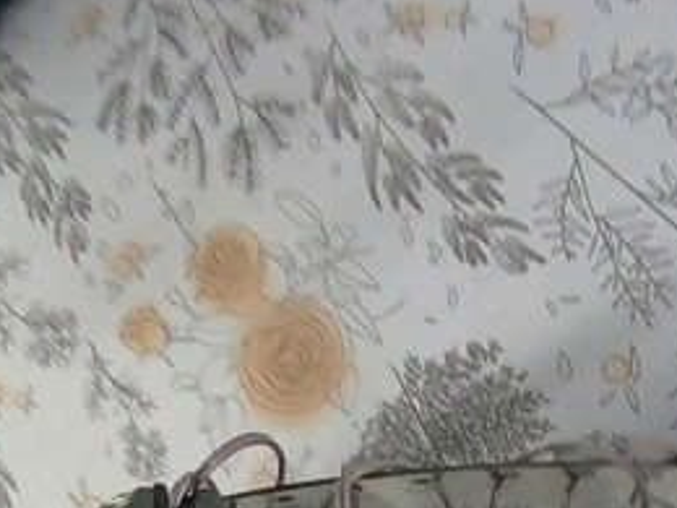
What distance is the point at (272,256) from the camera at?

34.8 cm

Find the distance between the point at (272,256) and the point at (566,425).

11.0 cm

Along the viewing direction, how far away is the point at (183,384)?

34.9 cm

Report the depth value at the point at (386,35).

35.3 cm

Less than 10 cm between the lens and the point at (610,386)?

no

